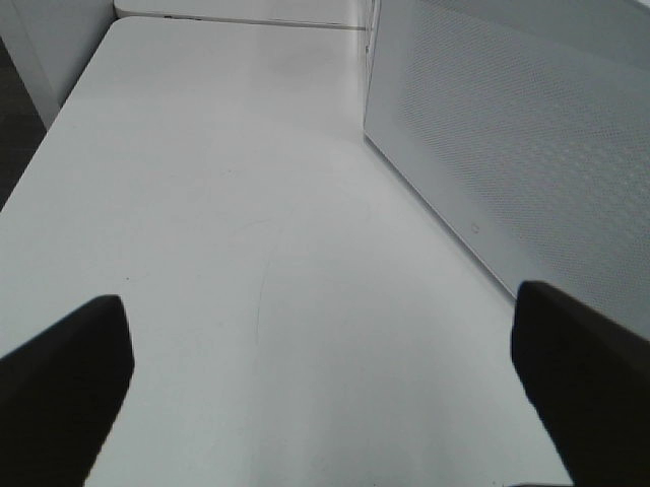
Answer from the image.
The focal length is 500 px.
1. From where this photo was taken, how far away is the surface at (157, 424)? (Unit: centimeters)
34.7 cm.
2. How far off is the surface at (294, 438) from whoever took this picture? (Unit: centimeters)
34.5 cm.
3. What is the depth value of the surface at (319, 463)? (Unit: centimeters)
33.5 cm.
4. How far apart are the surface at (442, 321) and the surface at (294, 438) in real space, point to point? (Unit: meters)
0.149 m.
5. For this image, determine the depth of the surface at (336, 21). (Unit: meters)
0.715 m.
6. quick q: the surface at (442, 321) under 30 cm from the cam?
No.
